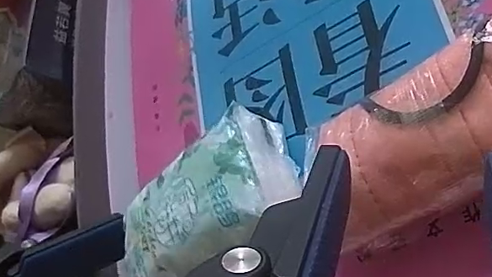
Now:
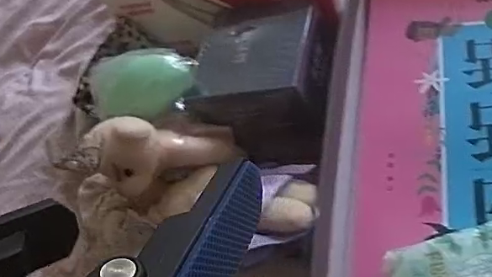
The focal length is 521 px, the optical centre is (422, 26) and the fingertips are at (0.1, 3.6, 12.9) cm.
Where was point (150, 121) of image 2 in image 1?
out of view
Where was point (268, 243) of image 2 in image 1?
[38, 242]
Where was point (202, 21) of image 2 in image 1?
out of view
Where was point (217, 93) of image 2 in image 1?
out of view
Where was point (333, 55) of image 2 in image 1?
[76, 7]
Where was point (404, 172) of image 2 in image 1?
[166, 102]
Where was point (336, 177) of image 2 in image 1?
[104, 138]
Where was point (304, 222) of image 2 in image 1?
[63, 206]
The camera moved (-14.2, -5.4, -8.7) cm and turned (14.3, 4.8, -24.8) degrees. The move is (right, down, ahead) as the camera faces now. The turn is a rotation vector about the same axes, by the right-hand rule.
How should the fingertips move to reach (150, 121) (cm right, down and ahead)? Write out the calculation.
In image 1: out of view, so can't triangulate
Depth by eye ~ 26.8 cm
Right of the camera ~ -15.7 cm
Down from the camera ~ 5.5 cm
From the fingertips = (right, down, depth) - fingertips = (-15.7, 5.5, 26.8) - (0.1, 3.6, 12.9) = (-15.8, 1.9, 13.9) cm
Between the fingers? no
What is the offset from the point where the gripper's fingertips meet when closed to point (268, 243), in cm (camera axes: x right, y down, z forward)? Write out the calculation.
In image 1: (38, 242)
Lens distortion: too large to triangulate
Depth by eye ~ 22.5 cm
Right of the camera ~ -7.3 cm
Down from the camera ~ 10.3 cm
From the fingertips = (right, down, depth) - fingertips = (-7.3, 10.3, 22.5) - (0.1, 3.6, 12.9) = (-7.4, 6.7, 9.6) cm
Between the fingers? no
